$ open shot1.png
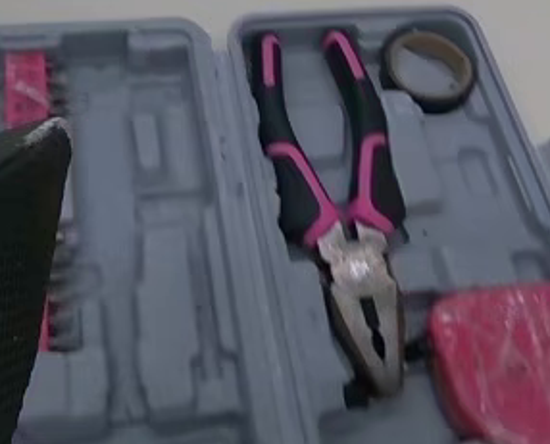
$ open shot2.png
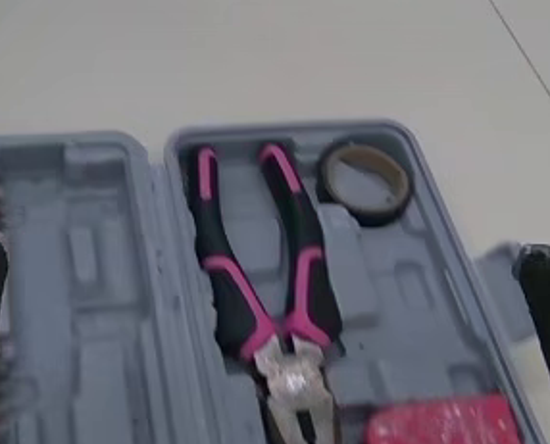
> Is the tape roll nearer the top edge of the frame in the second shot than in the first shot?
no
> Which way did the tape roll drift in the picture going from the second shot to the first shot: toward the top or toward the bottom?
toward the top
